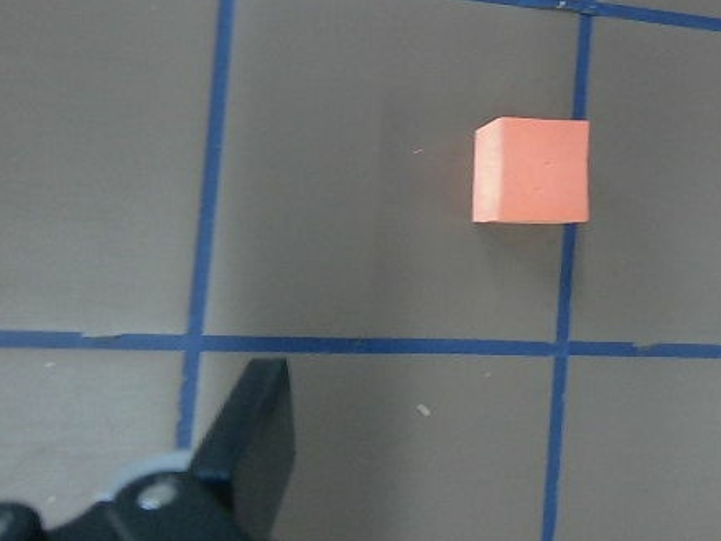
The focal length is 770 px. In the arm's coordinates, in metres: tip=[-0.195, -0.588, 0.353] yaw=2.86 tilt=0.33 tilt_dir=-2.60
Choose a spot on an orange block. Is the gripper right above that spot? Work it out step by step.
Orange block: at (529, 161)
Spot straight below the gripper: (372, 270)
Offset right in the picture ≈ 0.089 m
Offset up in the picture ≈ 0.067 m
Picture right, in the arm's axes = (cos(yaw), sin(yaw)) = (cos(2.86), sin(2.86)) = (-0.961, 0.278)
Picture up, in the arm's axes = (-sin(yaw), cos(yaw)) = (-0.278, -0.961)
Move = offset right × picture right + offset up × picture up = 0.089 × (-0.961, 0.278) + 0.067 × (-0.278, -0.961) = (-0.104, -0.040) m
Target = tip + move = (-0.195, -0.588) + (-0.104, -0.040) = (-0.299, -0.628) m
Length of the move = √((-0.104)² + (-0.040)²) = 0.111 m
Lined up (within 0.02 m)? 0.111 ≥ 0.02, so no
